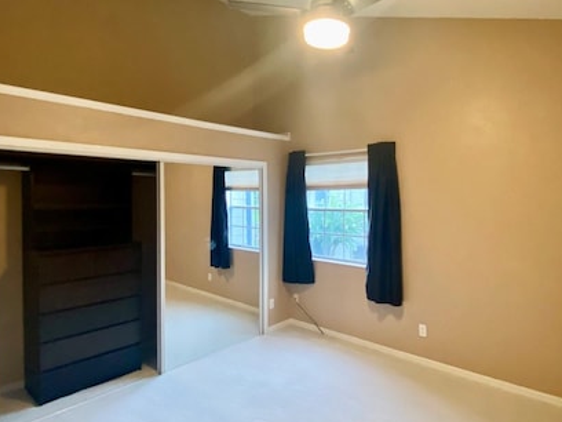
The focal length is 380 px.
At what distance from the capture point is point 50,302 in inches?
122

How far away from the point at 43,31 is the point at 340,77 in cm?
270

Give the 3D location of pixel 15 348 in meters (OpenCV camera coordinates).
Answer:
(-2.11, 1.10, 3.31)

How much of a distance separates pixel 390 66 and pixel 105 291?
10.7ft

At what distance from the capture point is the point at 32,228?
3.22 m

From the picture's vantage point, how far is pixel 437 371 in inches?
129

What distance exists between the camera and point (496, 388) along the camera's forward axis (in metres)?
2.96

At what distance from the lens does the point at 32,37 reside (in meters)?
3.31

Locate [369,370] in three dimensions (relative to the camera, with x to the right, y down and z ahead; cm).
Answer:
(81, 142, 335)

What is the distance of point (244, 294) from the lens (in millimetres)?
4653

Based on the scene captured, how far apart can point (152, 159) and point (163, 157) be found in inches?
3.7

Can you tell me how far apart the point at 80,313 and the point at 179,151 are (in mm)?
1559

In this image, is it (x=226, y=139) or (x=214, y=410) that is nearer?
(x=214, y=410)

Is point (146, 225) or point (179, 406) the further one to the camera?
point (146, 225)

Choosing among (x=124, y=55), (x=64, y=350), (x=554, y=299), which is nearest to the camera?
(x=554, y=299)

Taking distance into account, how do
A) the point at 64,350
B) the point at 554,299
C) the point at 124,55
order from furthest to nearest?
the point at 124,55, the point at 64,350, the point at 554,299

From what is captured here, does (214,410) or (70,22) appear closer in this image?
(214,410)

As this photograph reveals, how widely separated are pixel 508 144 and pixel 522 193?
16.1 inches

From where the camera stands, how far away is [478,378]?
121 inches

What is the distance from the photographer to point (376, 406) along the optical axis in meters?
2.80

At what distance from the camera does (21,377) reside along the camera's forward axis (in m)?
3.36

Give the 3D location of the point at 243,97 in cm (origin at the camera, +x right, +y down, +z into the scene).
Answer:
(-46, -147, 484)

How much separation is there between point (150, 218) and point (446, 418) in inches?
115
